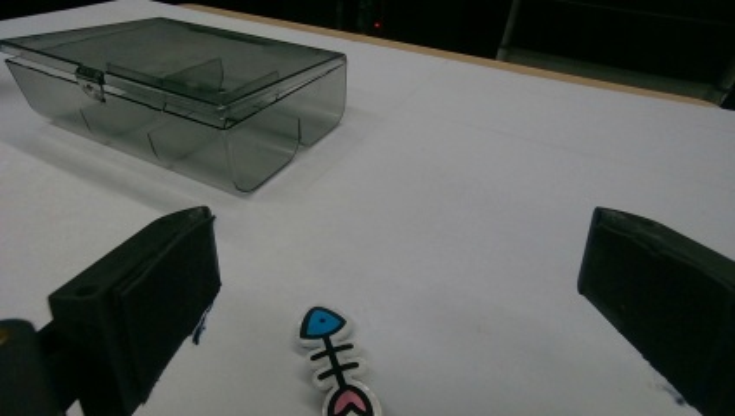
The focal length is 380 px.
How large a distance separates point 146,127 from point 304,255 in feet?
0.381

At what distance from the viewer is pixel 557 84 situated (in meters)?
0.374

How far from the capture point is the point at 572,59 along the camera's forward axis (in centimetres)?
147.7

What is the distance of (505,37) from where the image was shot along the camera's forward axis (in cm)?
150.3

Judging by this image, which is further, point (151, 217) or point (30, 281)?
point (151, 217)

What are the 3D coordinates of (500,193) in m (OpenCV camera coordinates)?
(0.080, -0.009, 0.225)

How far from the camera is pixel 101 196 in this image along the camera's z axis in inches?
8.08

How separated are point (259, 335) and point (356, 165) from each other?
0.128m

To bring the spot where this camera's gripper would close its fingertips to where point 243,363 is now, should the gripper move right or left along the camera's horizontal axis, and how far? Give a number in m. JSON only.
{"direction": "left", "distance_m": 0.053}

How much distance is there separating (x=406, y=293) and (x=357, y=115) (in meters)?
0.175

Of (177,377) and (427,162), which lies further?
(427,162)

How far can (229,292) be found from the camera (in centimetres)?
15.9

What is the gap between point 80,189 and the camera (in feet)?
0.686

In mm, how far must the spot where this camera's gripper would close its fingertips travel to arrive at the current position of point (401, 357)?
56

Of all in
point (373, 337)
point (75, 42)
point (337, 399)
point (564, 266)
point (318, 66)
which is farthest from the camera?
point (75, 42)

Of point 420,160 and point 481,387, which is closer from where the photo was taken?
point 481,387

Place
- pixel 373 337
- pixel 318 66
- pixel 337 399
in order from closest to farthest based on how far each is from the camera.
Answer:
pixel 337 399
pixel 373 337
pixel 318 66

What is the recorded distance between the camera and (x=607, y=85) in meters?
0.380

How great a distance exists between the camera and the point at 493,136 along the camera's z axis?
0.928 ft

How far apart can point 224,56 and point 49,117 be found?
0.127 meters

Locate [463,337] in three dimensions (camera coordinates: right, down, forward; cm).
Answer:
(3.8, 5.1, 14.8)

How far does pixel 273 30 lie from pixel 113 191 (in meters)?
0.355

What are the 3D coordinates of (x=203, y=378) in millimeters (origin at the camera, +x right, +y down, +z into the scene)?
(-57, 60, 130)

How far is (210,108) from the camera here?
0.580 feet

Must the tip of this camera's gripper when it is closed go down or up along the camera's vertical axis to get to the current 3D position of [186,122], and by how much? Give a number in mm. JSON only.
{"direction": "up", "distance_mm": 49}

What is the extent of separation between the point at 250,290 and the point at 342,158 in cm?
11.5

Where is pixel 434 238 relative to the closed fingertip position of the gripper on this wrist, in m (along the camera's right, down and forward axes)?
(0.025, 0.009, 0.079)
